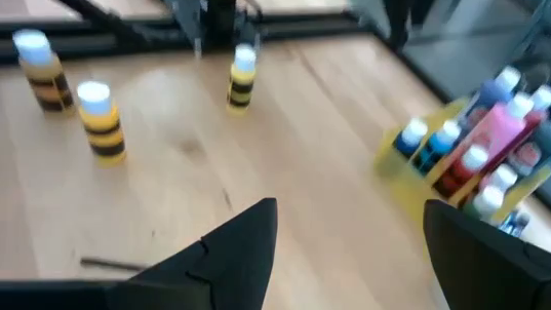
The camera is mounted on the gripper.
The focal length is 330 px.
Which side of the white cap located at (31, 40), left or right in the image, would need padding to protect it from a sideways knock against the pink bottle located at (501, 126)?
right

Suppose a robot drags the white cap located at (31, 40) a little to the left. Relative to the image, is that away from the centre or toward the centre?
away from the centre

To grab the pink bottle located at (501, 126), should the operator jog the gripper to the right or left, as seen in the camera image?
right

